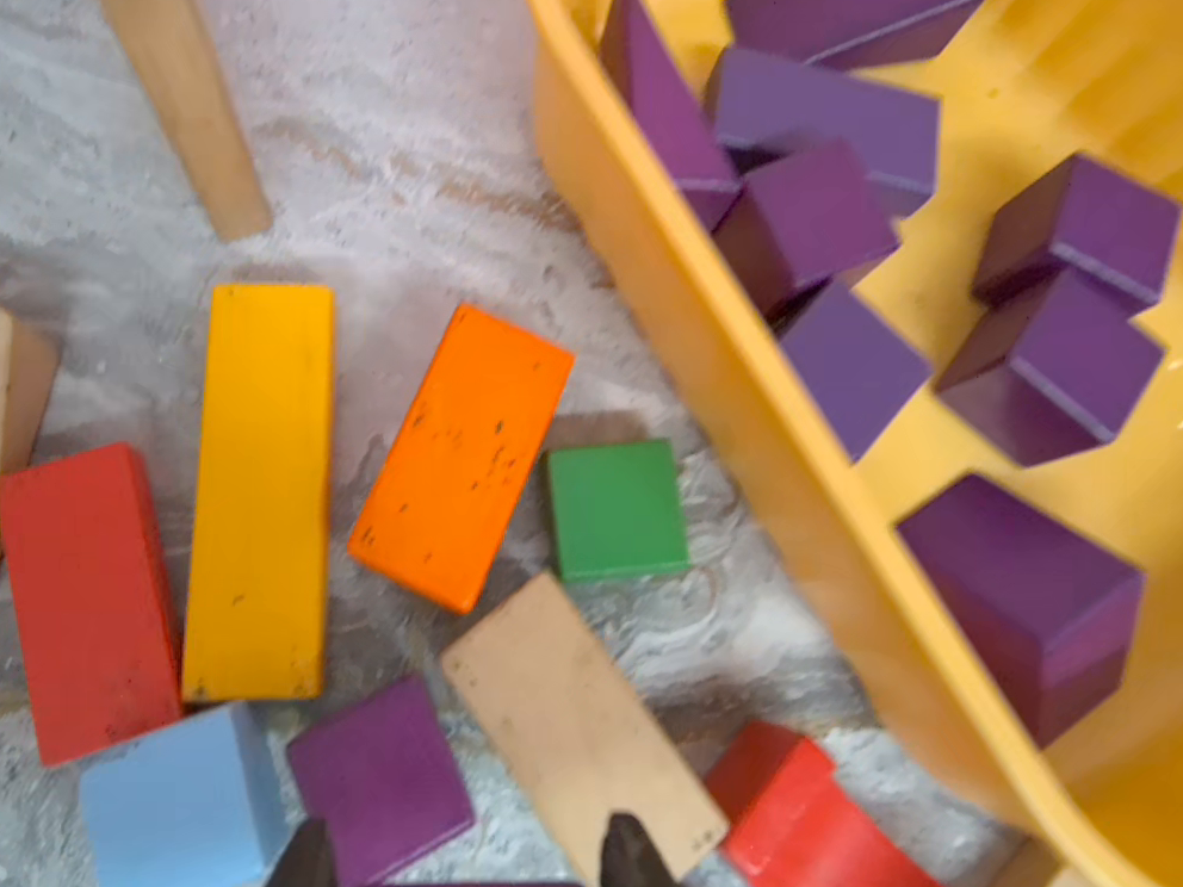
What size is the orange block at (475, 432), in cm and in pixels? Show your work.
Actual span: about 5.8 cm
Edges: (405, 586), (523, 330)
Span in the image = sqrt((523 - 405)^2 + (586 - 330)^2) = 282 px
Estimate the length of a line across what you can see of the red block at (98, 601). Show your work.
Actual span: about 3.2 cm
Edges: (16, 616), (167, 590)
Span in the image = sqrt((167 - 16)^2 + (616 - 590)^2) = 153 px
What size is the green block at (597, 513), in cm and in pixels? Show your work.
Actual span: about 3.0 cm
Edges: (552, 518), (680, 504)
Span in the image = sqrt((680 - 552)^2 + (518 - 504)^2) = 129 px
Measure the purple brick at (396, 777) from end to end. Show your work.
Actual span: about 2.9 cm
Edges: (310, 814), (451, 755)
Span in the image = sqrt((451 - 310)^2 + (814 - 755)^2) = 153 px
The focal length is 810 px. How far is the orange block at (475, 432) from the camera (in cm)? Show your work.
Distance from the camera = focal length * actual span / span in the image = 810 * 5.8 / 282 = 16.7 cm
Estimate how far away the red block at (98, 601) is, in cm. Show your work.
Distance from the camera = focal length * actual span / span in the image = 810 * 3.2 / 153 = 16.9 cm
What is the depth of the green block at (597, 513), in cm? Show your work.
Distance from the camera = focal length * actual span / span in the image = 810 * 3.0 / 129 = 18.8 cm
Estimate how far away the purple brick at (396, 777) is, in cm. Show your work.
Distance from the camera = focal length * actual span / span in the image = 810 * 2.9 / 153 = 15.4 cm
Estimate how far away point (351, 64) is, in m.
0.230
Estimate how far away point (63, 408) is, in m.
0.201
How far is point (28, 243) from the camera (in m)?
0.211
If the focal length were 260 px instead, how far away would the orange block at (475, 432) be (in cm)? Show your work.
Distance from the camera = focal length * actual span / span in the image = 260 * 5.8 / 282 = 5.3 cm
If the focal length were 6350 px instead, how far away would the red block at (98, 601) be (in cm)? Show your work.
Distance from the camera = focal length * actual span / span in the image = 6350 * 3.2 / 153 = 132.8 cm
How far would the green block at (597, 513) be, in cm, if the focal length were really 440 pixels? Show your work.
Distance from the camera = focal length * actual span / span in the image = 440 * 3.0 / 129 = 10.2 cm
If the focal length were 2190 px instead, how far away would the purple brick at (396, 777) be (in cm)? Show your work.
Distance from the camera = focal length * actual span / span in the image = 2190 * 2.9 / 153 = 41.5 cm
